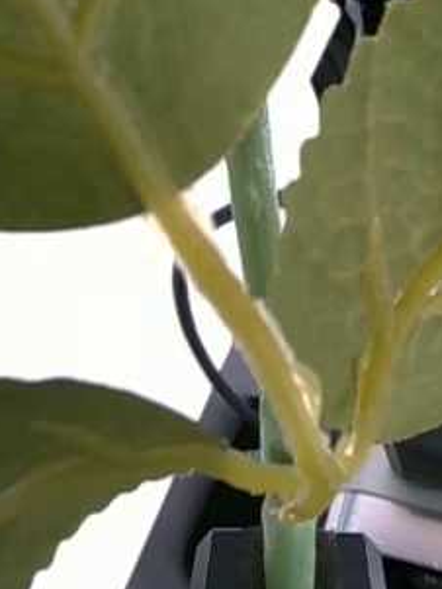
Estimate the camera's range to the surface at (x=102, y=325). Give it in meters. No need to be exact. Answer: 0.57 m.
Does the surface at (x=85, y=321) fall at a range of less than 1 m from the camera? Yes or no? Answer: Yes.
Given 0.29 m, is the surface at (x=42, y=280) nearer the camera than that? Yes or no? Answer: No.
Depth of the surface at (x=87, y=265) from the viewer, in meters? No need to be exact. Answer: 0.57 m.
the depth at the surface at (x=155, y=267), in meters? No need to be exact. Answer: 0.64 m.
